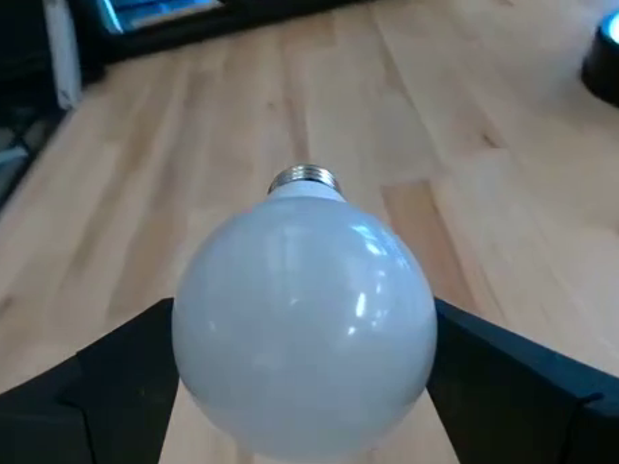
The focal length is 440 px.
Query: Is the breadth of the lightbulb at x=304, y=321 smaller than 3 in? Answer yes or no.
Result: yes
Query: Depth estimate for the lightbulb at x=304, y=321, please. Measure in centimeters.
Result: Roughly 8.0 cm.
